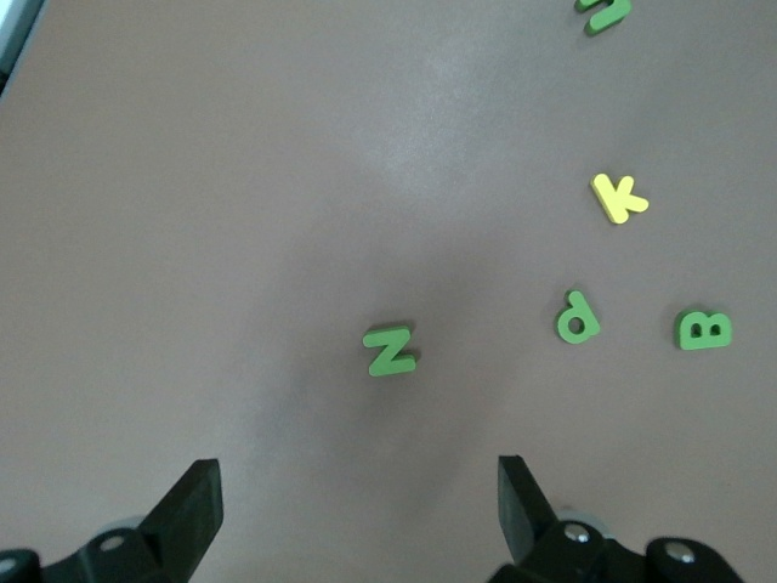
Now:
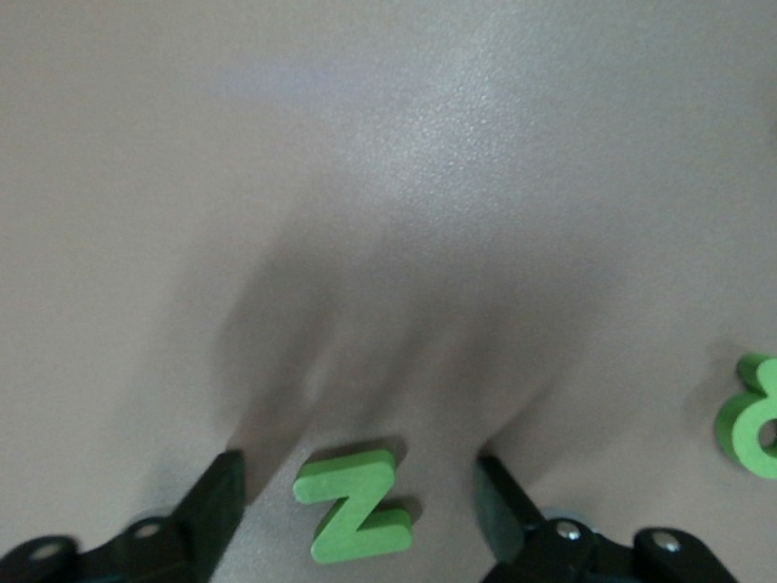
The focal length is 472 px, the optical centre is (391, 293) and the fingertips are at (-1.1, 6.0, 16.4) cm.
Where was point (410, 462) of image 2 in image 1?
[417, 332]
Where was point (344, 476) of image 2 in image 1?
[387, 335]
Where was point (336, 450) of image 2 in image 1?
[383, 324]
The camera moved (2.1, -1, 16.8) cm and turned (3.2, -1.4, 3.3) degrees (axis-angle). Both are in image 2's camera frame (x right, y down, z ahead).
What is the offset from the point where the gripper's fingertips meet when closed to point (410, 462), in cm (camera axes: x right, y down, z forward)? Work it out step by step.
In image 1: (417, 332)
Lens distortion: small
Without the rotation = (417, 332) rotated by (-3.2, 1.4, -3.3) degrees = (432, 357)
Parallax in y = 357 − 462 = -105 px
Pixels from centre = 357 − 293 = 64 px
Depth = (focal length × move down − pixels from centre × move ahead) / parallax = (472 × (-1) − 64 × 16.8) / (-105) = (-472 − 1075.2) / (-105) = -1547.2 / (-105) = 14.7 cm
Right of the camera = (x − centre x) × depth / focal length = (410 − 391) × 14.7 / 472 = 0.6 cm
Down from the camera = (y − centre y) × depth / focal length = (462 − 293) × 14.7 / 472 = 5.3 cm
Offset = (right, down, depth) − fingertips = (0.6, 5.3, 14.7) − (-1.1, 6.0, 16.4) = (1.7, -0.7, -1.7) cm
Would closing now pinch that exact spot? yes
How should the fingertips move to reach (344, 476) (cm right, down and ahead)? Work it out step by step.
In image 1: (387, 335)
Lens distortion: small
Without the rotation = (387, 335) rotated by (-3.2, 1.4, -3.3) degrees = (402, 362)
Parallax in y = 362 − 476 = -114 px
Pixels from centre = 362 − 293 = 69 px
Depth = (focal length × move down − pixels from centre × move ahead) / parallax = (472 × (-1) − 69 × 16.8) / (-114) = (-472 − 1159.2) / (-114) = -1631.2 / (-114) = 14.3 cm
Right of the camera = (x − centre x) × depth / focal length = (344 − 391) × 14.3 / 472 = -1.4 cm
Down from the camera = (y − centre y) × depth / focal length = (476 − 293) × 14.3 / 472 = 5.5 cm
Offset = (right, down, depth) − fingertips = (-1.4, 5.5, 14.3) − (-1.1, 6.0, 16.4) = (-0.3, -0.5, -2.1) cm
Would closing now pinch that exact spot? yes
